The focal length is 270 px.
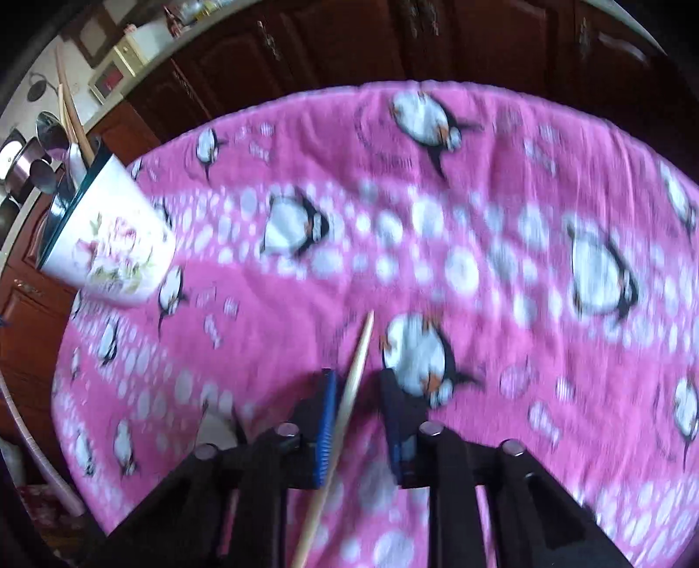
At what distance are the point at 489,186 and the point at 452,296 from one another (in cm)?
6.7

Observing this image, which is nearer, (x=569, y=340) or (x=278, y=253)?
(x=569, y=340)

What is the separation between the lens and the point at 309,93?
0.150 meters

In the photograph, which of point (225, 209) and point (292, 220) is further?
point (225, 209)

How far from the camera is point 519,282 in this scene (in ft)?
0.378

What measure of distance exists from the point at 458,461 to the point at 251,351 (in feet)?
0.392

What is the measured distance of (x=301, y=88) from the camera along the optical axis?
61.5cm

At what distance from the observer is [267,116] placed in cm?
16.0

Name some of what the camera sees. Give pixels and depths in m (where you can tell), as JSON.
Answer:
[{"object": "cup", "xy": [109, 245]}, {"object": "pink penguin cloth", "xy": [480, 227], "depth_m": 0.128}, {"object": "wooden chopstick", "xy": [349, 402], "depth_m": 0.116}]

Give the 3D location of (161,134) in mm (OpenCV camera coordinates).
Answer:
(-879, -811, 806)

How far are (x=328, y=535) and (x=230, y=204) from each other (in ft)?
0.754

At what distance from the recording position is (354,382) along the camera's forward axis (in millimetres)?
119

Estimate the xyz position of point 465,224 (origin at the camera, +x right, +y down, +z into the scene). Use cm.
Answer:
(6.1, -4.7, 13.3)

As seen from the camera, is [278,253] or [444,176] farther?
[278,253]

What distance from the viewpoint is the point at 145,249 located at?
17.2 cm

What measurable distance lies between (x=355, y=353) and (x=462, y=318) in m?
0.053

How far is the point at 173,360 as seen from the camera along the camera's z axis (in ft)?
0.507

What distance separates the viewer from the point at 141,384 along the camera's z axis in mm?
156
